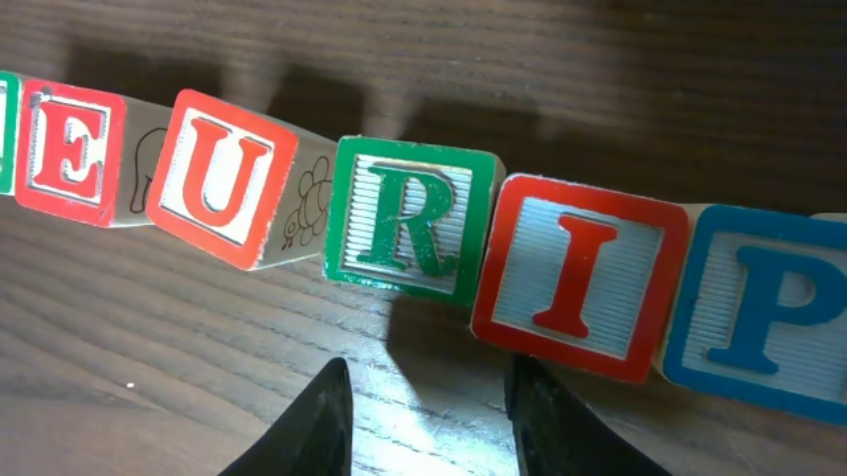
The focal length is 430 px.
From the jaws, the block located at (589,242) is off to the right as seen in the photo.
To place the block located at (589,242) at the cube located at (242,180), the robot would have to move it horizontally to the left in the image.
